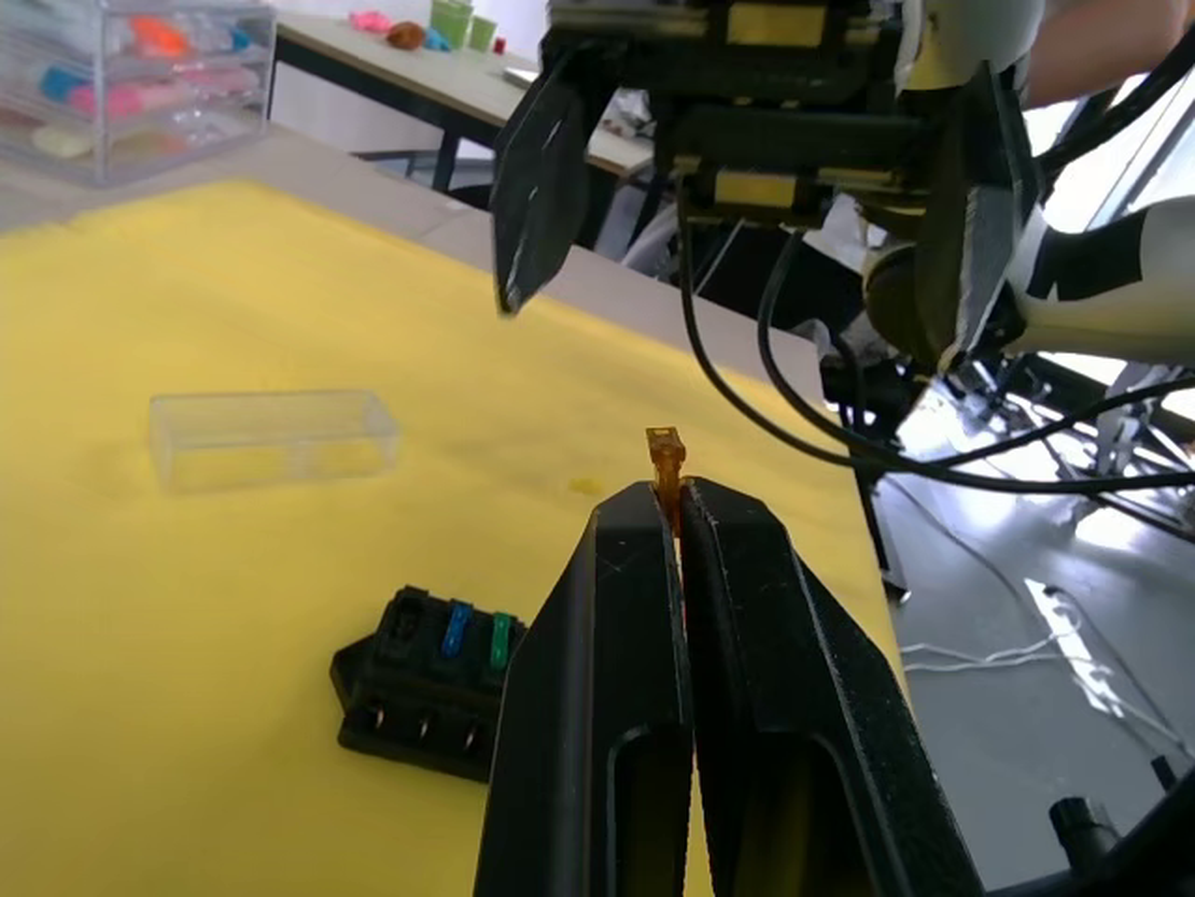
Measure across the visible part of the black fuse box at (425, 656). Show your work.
Physical size ≈ 4.7 cm
Opposite edges: (400, 760), (440, 600)
Apparent size = sqrt((440 - 400)^2 + (760 - 600)^2) = 165 px
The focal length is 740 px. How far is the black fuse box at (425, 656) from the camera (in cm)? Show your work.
Distance from the camera = focal length * physical size / apparent size = 740 * 4.7 / 165 = 21.1 cm
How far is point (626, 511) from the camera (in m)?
0.083
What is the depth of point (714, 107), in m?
0.157
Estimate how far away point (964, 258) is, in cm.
12.0
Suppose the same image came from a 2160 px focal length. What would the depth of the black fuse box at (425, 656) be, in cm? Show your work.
Distance from the camera = focal length * physical size / apparent size = 2160 * 4.7 / 165 = 61.5 cm
